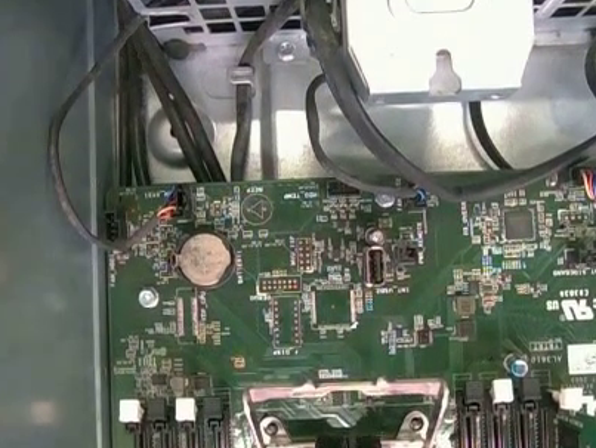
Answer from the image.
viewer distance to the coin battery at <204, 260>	23 centimeters
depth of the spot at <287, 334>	23 centimeters
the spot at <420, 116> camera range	24 centimeters
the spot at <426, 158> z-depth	24 centimeters
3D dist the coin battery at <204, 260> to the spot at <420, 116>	11 centimeters
